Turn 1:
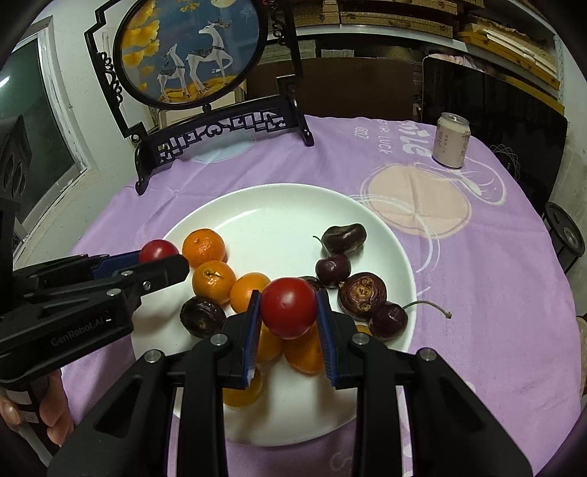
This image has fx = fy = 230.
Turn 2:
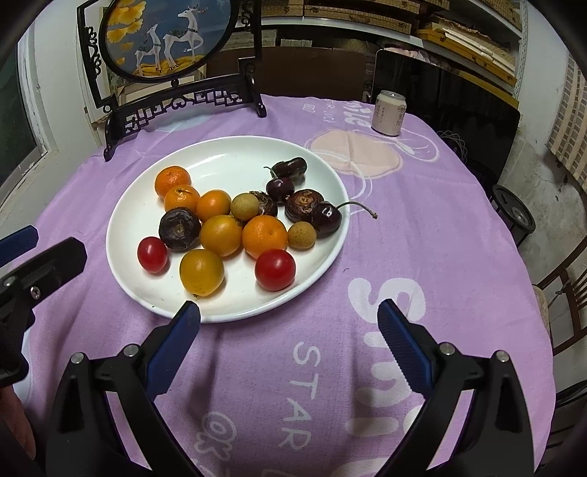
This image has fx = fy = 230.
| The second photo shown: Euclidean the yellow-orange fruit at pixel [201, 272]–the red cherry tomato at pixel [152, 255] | 5.5 cm |
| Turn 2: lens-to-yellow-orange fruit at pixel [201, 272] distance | 15.6 cm |
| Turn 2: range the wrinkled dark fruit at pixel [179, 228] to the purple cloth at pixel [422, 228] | 25.7 cm |
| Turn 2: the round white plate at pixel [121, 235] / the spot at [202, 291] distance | 12.2 cm |
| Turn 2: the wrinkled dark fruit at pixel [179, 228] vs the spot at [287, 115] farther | the spot at [287, 115] |
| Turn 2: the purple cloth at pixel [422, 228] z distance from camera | 23.0 cm |
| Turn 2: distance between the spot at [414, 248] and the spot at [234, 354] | 19.8 cm |
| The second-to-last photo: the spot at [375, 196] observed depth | 27.9 cm |
